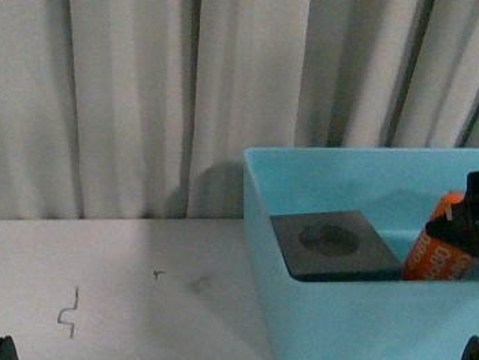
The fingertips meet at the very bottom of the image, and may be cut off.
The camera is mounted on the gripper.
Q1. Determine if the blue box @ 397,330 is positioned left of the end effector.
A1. No

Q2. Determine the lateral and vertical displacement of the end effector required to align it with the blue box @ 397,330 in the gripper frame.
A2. 6.1 inches right / 7.8 inches down

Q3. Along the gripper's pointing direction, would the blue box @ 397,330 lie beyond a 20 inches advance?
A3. No

